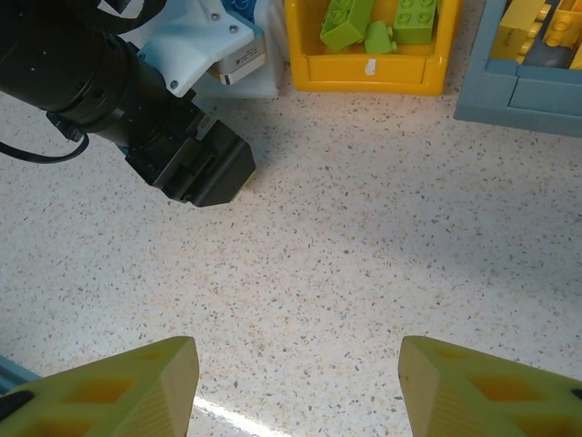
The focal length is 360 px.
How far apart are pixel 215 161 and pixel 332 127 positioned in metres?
0.12

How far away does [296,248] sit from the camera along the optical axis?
29.6cm

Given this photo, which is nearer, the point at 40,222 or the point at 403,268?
the point at 403,268

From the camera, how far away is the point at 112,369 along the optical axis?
0.07 m

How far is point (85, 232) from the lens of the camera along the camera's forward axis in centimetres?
36.3

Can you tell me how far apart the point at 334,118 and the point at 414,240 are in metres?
0.13

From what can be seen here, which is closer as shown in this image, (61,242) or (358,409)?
(358,409)

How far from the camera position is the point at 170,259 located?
0.33 m

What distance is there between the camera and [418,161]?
0.937 feet

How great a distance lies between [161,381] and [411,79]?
0.27m

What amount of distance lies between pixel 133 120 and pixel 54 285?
0.775ft

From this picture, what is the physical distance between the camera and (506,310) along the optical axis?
0.24 meters

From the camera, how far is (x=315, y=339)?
274 mm

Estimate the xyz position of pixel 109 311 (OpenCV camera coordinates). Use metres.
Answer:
(-0.171, 0.084, 0.331)

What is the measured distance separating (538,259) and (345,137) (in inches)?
6.78

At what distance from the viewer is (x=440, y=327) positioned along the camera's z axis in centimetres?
25.2

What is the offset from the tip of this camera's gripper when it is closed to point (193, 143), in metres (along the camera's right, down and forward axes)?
(-0.068, -0.088, 0.147)

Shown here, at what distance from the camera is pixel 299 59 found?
285 mm

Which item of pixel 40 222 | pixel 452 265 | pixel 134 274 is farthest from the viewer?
pixel 40 222

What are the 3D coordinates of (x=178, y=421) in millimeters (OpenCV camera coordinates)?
(-26, 45, 80)

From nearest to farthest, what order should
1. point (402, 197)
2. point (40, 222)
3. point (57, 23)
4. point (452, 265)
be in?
point (57, 23)
point (452, 265)
point (402, 197)
point (40, 222)

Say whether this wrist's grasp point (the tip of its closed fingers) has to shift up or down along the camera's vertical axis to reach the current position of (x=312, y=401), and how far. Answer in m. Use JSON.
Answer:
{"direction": "down", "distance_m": 0.098}

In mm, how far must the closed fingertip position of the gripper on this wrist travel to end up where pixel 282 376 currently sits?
200

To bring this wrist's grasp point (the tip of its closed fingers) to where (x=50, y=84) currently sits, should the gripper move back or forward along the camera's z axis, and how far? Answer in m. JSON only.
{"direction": "forward", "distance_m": 0.080}

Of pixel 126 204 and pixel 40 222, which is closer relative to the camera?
pixel 126 204

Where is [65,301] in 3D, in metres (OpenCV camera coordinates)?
(-0.223, 0.078, 0.348)

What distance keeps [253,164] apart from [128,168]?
16.1 centimetres
